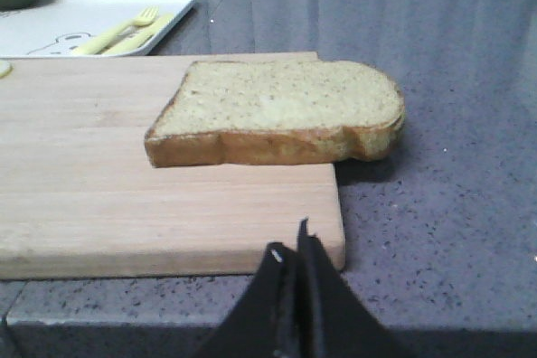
To make the centring error on the cutting board near (87,208) worse, should the camera be rotated right or left?
Right.

Would lifting the cutting board near (87,208) straight up in the picture leave it on the right side of the image?
No.

